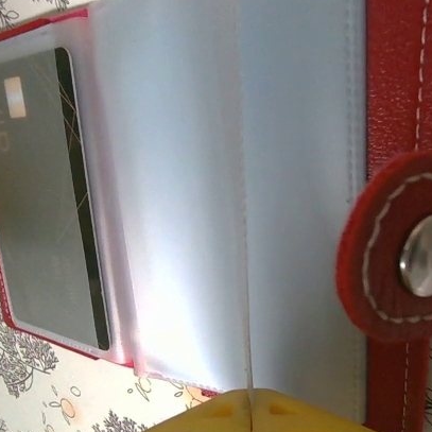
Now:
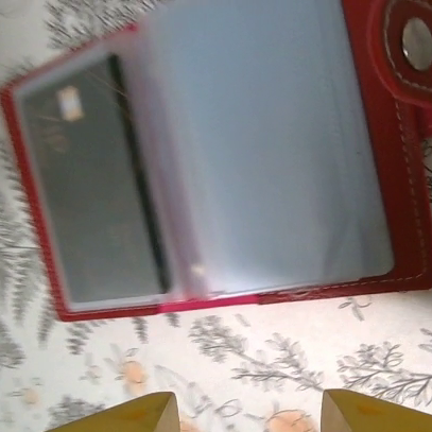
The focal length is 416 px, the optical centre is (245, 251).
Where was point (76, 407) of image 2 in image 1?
[125, 427]
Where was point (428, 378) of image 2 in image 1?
out of view
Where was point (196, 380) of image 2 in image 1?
hidden
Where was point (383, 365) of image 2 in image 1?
out of view
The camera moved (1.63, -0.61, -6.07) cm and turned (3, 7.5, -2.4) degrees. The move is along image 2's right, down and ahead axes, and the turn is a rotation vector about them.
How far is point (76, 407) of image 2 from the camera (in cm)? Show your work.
Match in image 1: (125, 427)
Lens distortion: small
Without the rotation = (125, 427) rotated by (-3, -7.5, 2.4) degrees = (51, 456)
Shift in y = 456 - 407 = 49 px
Pixels from centre = 456 - 251 = 205 px
Depth = (focal length * move down - pixels from centre * move ahead) / shift = (416 * (-0.61) - 205 * (-6.07)) / 49 = (-253.76 - (-1244.35)) / 49 = 990.59 / 49 = 20.2 cm
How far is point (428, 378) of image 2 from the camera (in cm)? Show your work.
Match in image 1: out of view, so can't triangulate
Depth ~ 12.6 cm
